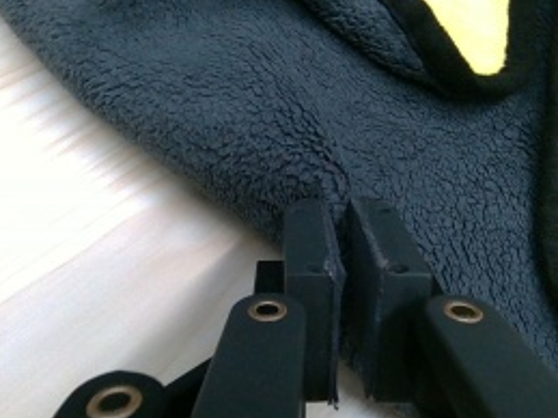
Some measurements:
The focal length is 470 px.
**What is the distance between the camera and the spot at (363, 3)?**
Seen from the camera, the spot at (363, 3) lies at a depth of 5.6 inches.

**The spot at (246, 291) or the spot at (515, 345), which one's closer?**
Of the spot at (515, 345) and the spot at (246, 291), the one in front from the camera's view is the spot at (515, 345).

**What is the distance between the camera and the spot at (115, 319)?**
The camera is separated from the spot at (115, 319) by 4.4 inches.

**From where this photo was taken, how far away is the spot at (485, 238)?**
As far as I can tell, the spot at (485, 238) is 4.3 inches from the camera.

